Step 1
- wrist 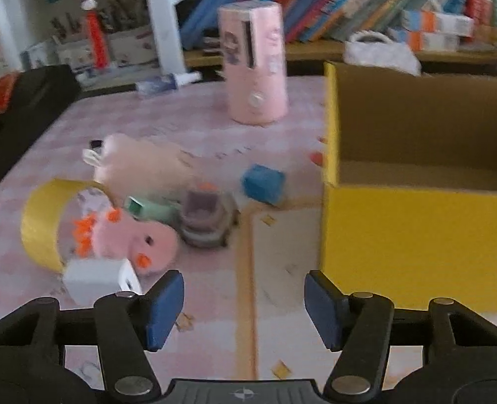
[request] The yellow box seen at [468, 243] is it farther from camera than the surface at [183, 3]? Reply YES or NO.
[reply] NO.
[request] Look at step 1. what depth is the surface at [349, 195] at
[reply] 192 millimetres.
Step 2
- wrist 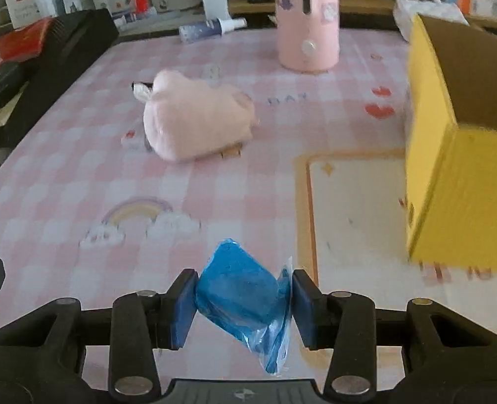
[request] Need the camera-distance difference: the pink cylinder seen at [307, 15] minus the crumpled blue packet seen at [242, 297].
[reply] 284 millimetres.
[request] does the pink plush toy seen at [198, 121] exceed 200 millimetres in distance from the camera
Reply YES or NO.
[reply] YES.
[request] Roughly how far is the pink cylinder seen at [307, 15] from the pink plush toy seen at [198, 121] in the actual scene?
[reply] 218 millimetres.
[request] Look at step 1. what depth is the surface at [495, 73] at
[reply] 629 millimetres.
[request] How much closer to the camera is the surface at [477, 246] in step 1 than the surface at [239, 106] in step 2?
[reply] 139 millimetres.
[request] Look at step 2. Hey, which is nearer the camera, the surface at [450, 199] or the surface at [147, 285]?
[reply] The surface at [450, 199].
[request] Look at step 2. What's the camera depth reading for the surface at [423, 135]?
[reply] 243 millimetres.
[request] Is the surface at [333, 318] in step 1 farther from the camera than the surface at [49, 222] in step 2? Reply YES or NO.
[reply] NO.
